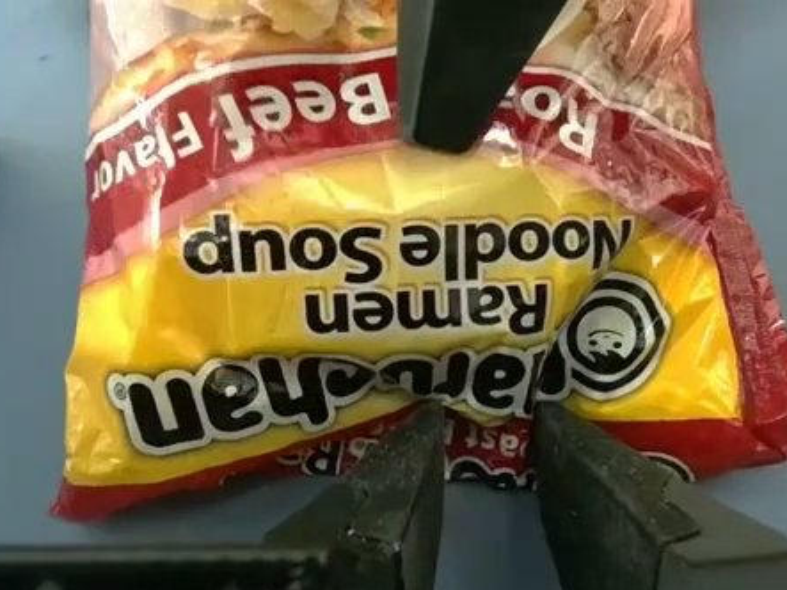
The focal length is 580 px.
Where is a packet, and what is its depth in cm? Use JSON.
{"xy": [338, 274], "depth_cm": 8.6}
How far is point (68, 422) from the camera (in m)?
0.09
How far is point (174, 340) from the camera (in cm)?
8.6
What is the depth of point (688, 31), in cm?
10.2
